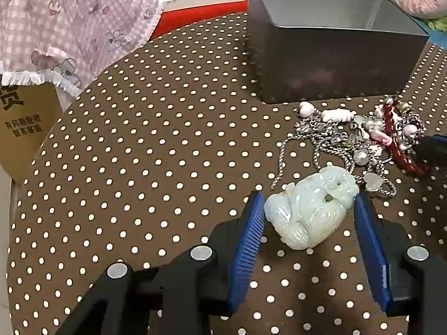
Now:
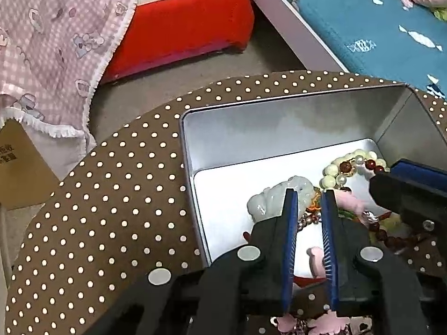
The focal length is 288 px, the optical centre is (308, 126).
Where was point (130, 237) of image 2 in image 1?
[195, 66]
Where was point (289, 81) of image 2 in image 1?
hidden
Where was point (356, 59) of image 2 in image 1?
hidden
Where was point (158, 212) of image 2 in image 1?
[217, 56]
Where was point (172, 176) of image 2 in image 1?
[228, 42]
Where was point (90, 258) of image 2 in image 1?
[158, 77]
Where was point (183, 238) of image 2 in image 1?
[234, 67]
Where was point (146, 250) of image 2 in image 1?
[206, 72]
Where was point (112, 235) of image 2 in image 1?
[180, 65]
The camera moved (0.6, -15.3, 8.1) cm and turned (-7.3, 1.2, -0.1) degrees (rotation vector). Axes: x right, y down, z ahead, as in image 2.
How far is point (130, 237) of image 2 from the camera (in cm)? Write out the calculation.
Same point in image 1: (195, 66)
Lens distortion: too large to triangulate
Depth by eye ≈ 14.5 cm
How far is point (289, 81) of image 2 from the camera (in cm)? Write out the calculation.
Same point in image 1: hidden, so can't triangulate
Depth by eye ≈ 25.2 cm
